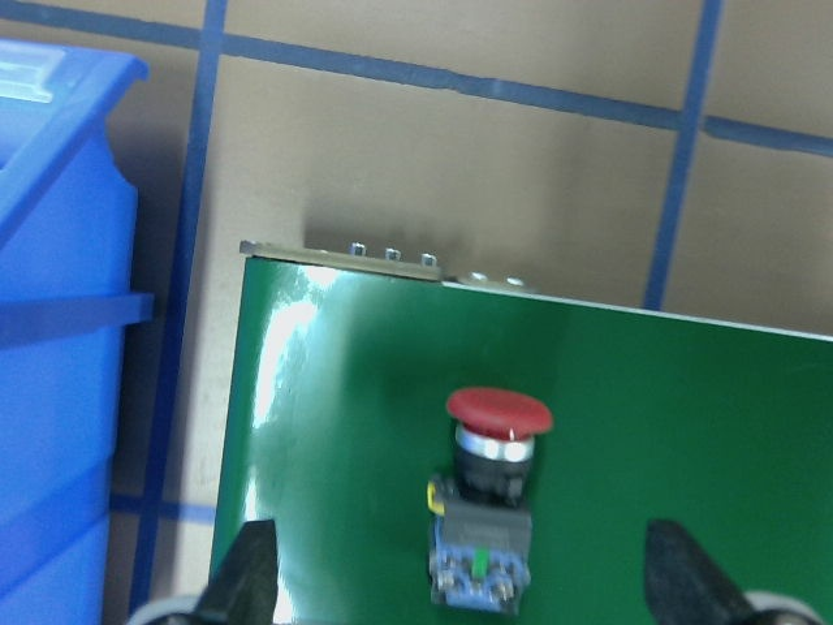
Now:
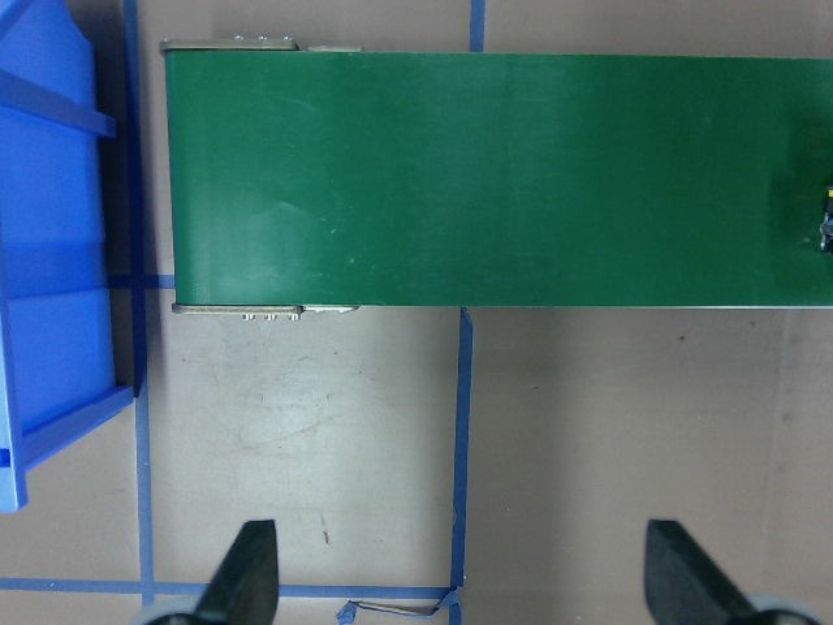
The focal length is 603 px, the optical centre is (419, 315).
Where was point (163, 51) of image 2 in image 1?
[246, 255]
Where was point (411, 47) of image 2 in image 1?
[572, 250]
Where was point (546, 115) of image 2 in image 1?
[785, 415]
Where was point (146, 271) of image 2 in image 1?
[164, 496]
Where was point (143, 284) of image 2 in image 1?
[158, 512]
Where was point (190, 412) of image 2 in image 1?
out of view
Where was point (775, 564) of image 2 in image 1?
out of view
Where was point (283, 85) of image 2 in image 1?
[413, 326]
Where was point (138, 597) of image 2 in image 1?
out of view
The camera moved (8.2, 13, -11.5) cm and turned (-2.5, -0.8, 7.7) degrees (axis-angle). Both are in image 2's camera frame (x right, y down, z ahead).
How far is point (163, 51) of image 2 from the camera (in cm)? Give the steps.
Match in image 1: (246, 255)
Lens distortion: small
With the camera's turn undone = (246, 255) rotated by (2.5, 0.8, -7.7) degrees = (246, 252)
Parallax in y = 252 - 51 = 201 px
Pixels from centre = 252 - 315 = -63 px
Depth = (focal length * move down - pixels from centre * move ahead) / parallax = (603 * 13 - (-63) * (-11.5)) / 201 = (7839 - 724.5) / 201 = 7114.5 / 201 = 35.4 cm
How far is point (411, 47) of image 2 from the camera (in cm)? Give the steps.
Match in image 1: (572, 250)
Lens distortion: small
With the camera's turn undone = (572, 250) rotated by (2.5, 0.8, -7.7) degrees = (570, 202)
Parallax in x = 570 - 411 = 159 px
Pixels from centre = 570 - 419 = 151 px
Depth = (focal length * move right - pixels from centre * move ahead) / parallax = (603 * 8.2 - 151 * (-11.5)) / 159 = (4944.6 - (-1736.5)) / 159 = 6681.1 / 159 = 42.0 cm
